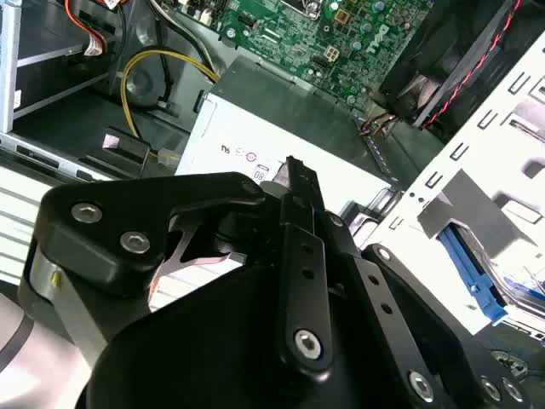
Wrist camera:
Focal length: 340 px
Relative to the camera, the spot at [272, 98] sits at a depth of 0.255 meters.
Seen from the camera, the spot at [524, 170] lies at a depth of 0.377 meters.
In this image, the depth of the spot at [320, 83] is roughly 0.328 meters.
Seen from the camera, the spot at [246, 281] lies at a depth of 0.085 meters.
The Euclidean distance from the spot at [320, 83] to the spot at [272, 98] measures 0.094 meters.
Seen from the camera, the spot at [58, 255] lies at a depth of 0.071 meters.
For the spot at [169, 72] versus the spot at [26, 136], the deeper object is the spot at [169, 72].
